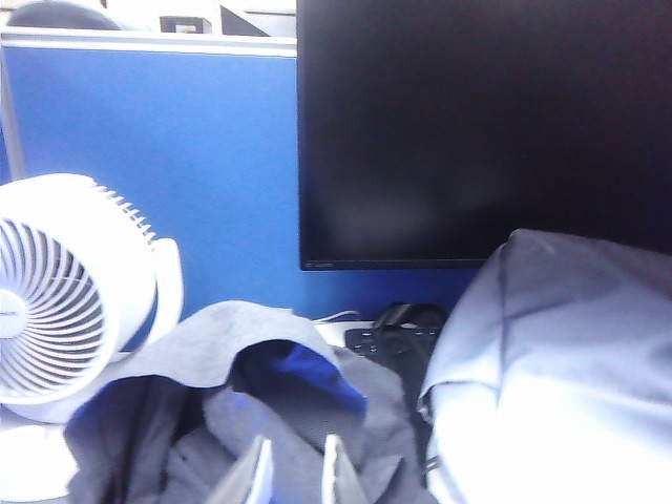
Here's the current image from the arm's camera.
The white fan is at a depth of 44 centimetres.
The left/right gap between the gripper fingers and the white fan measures 23 centimetres to the left.
